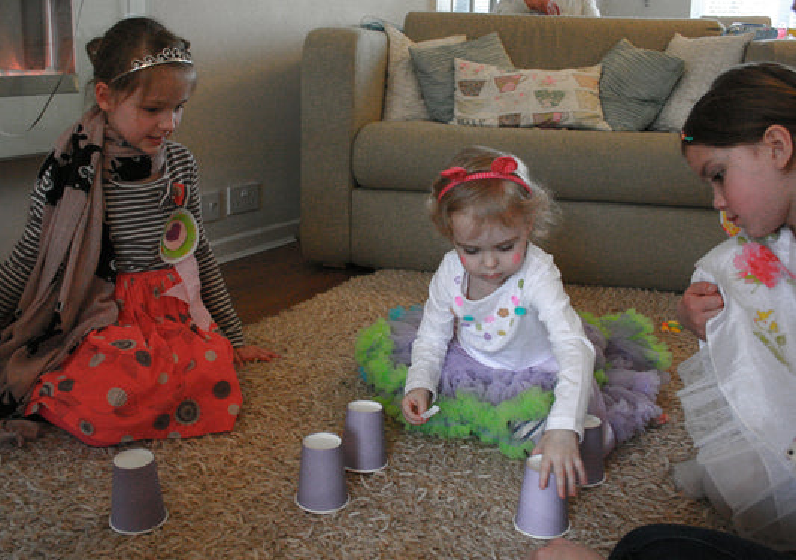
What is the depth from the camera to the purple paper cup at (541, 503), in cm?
113.0
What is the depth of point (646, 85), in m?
2.746
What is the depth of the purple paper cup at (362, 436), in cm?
129.7
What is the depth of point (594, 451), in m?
1.264
